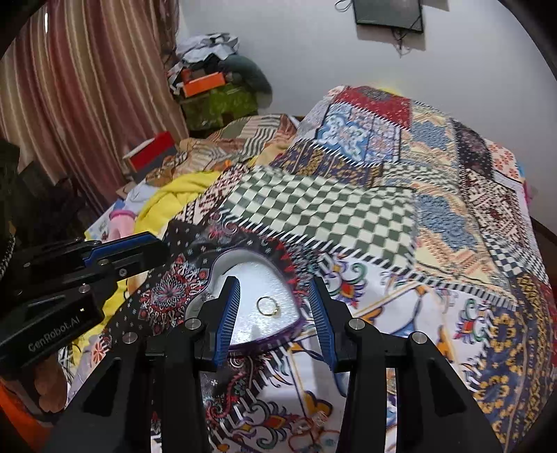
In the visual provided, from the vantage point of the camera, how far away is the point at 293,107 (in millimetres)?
1441

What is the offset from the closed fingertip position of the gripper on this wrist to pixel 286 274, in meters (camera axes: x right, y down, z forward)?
(0.014, 0.009, 0.091)

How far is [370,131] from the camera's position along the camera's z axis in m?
0.471

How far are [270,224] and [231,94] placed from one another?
1434 millimetres

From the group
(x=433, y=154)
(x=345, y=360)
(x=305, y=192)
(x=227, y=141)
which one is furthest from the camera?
(x=227, y=141)

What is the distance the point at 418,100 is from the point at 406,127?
82.2 cm

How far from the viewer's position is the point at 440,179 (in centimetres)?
32.7

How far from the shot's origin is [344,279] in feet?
0.623

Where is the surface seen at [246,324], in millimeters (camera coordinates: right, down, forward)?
(-21, 78, 166)

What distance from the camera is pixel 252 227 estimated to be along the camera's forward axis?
0.864 ft

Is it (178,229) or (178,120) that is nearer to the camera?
(178,229)

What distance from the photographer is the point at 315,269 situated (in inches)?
8.30

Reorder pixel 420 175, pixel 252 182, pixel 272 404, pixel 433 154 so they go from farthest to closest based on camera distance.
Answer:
pixel 433 154 > pixel 420 175 > pixel 252 182 > pixel 272 404

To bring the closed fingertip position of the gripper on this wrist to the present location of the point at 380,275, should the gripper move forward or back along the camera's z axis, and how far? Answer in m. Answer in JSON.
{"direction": "forward", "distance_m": 0.047}

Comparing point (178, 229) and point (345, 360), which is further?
point (178, 229)

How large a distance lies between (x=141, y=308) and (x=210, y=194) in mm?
212

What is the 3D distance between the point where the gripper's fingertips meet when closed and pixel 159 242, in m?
0.081

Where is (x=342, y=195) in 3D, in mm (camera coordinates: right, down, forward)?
(92, -45, 265)

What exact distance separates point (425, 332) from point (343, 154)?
399 mm

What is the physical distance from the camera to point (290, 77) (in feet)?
4.108

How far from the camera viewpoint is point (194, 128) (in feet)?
4.941

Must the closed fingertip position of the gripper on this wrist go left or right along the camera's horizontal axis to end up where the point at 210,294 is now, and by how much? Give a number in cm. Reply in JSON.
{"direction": "left", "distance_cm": 5.7}

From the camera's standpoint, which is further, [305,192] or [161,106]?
[161,106]

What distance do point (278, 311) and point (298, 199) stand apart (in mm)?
149

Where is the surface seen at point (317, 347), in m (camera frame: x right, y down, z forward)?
(0.040, 0.101, 0.163)

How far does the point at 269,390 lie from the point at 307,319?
0.244 ft

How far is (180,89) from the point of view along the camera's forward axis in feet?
4.007
